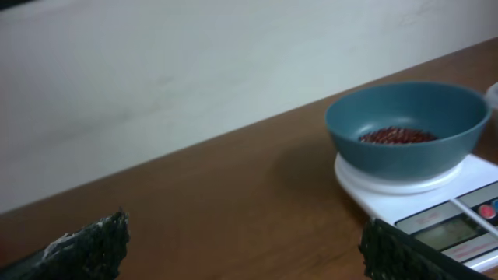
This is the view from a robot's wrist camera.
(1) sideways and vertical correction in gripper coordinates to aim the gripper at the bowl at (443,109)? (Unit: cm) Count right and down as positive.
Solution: [25.2, 3.4]
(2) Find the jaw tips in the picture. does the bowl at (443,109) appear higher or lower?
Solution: higher
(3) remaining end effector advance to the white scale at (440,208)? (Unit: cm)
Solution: 13.3
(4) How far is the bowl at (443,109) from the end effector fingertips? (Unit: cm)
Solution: 34.9
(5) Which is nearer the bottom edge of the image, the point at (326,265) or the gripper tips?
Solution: the point at (326,265)
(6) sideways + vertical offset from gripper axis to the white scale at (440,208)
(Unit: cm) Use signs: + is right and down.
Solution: [19.9, 10.7]
